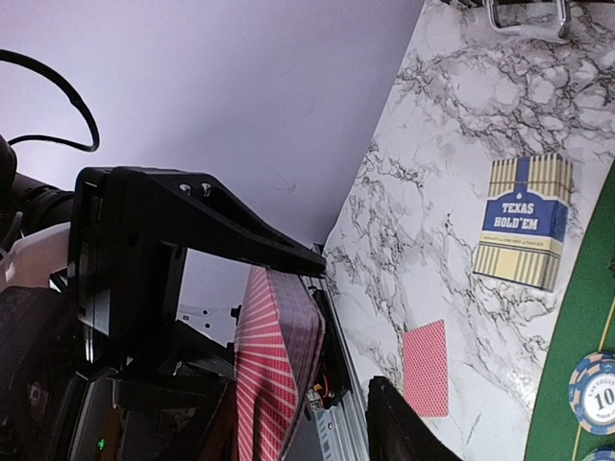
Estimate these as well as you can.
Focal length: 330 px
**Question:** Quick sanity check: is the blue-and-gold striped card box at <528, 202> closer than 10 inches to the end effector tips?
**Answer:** yes

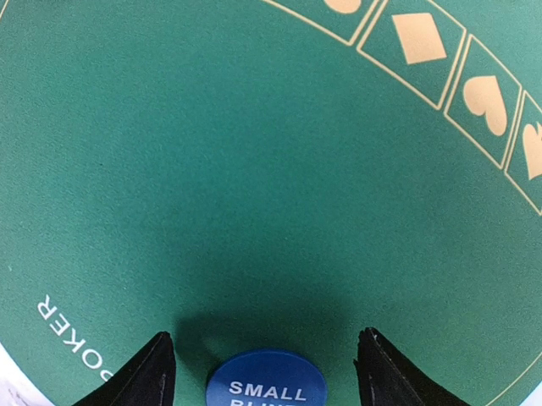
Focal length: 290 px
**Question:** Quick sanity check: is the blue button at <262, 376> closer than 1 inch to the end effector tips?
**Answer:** yes

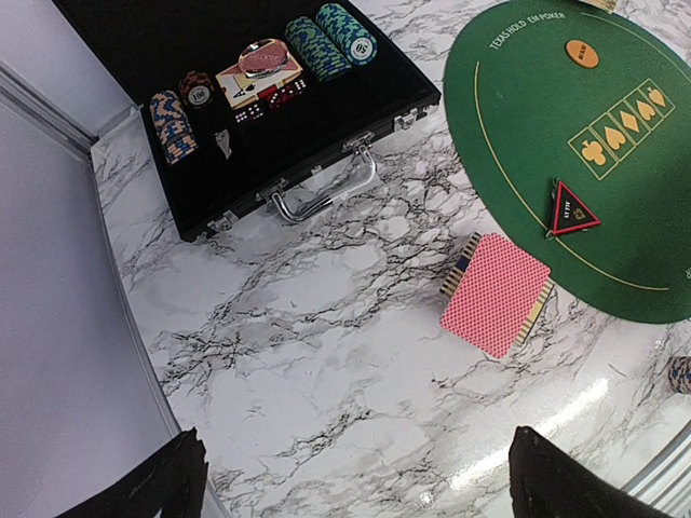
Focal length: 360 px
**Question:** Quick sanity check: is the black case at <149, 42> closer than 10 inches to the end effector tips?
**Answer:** no

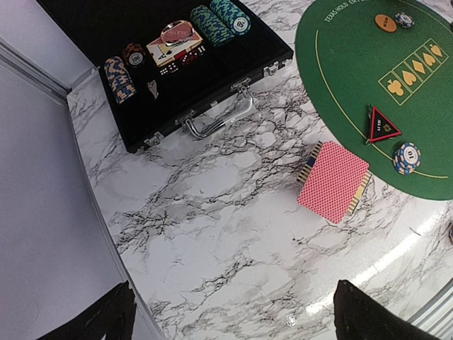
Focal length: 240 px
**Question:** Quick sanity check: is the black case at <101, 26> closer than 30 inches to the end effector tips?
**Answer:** yes

